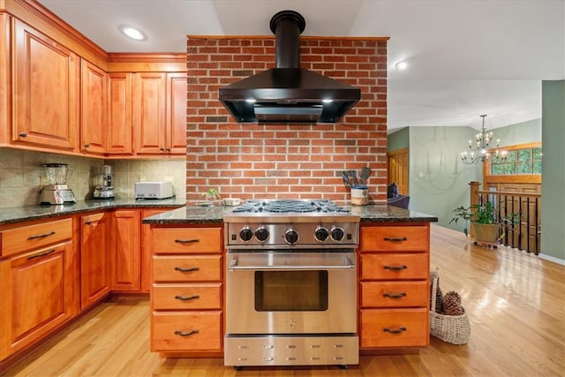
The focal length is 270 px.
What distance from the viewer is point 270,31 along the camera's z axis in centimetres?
228

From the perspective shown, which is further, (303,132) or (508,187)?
(508,187)

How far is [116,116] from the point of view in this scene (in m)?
2.71

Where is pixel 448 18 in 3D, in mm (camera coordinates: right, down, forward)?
(1272, -1309, 2104)

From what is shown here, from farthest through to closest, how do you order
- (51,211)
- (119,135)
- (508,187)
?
1. (508,187)
2. (119,135)
3. (51,211)

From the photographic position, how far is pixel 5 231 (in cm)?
154

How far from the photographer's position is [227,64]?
2.35 meters

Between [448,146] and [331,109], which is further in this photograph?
[448,146]

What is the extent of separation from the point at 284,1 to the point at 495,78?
292cm

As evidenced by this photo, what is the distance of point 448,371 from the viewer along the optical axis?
63.8 inches

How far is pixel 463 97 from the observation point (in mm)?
4852

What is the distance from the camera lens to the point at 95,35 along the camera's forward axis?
7.74ft

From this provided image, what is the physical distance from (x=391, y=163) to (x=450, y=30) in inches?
261

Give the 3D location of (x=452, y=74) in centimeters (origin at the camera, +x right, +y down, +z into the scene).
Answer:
(198, -133, 320)

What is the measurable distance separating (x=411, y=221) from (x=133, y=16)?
8.13ft

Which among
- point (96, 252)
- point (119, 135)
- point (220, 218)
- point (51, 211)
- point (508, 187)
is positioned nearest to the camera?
point (220, 218)

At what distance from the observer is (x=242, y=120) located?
7.62 ft

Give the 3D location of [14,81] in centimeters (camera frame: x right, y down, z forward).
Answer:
(-181, -72, 185)

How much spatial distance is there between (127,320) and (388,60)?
3424mm

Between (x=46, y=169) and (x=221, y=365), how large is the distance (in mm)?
2223

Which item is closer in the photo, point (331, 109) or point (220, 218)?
point (220, 218)

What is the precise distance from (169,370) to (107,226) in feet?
4.49

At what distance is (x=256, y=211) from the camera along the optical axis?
1.72 meters
